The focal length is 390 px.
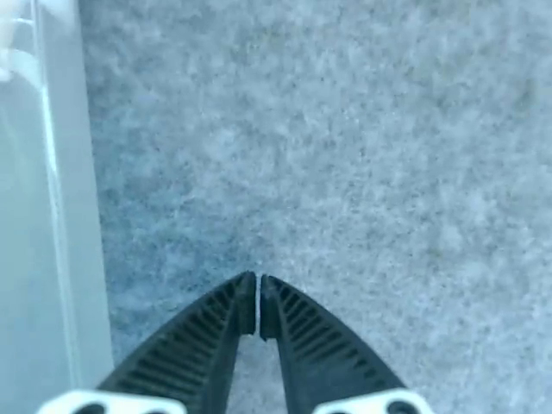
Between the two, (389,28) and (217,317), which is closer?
(217,317)

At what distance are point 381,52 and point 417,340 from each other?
111 mm

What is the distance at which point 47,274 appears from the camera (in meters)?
0.136

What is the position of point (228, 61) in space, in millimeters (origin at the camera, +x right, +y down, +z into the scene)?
(-23, -56, 150)

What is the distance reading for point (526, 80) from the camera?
0.501 feet

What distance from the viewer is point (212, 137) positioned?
0.486 feet

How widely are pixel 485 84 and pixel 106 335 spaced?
17.0cm

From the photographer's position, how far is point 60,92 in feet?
0.482

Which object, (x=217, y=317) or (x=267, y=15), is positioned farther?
(x=267, y=15)

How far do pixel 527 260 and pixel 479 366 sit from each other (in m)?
0.043

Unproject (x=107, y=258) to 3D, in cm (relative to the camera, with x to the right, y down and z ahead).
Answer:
(-6.7, 1.9, 14.5)

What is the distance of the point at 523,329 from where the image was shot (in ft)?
0.477

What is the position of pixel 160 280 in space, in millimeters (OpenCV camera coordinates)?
(-47, 27, 144)

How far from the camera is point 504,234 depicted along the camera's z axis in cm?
14.7

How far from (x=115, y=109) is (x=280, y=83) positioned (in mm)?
64

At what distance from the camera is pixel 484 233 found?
5.79 inches

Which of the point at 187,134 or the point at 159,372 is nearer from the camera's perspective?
the point at 159,372

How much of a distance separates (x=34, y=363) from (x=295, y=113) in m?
0.129

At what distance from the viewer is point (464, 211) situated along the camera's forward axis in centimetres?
14.8

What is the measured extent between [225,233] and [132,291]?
40 mm

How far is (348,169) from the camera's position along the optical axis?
0.148 m
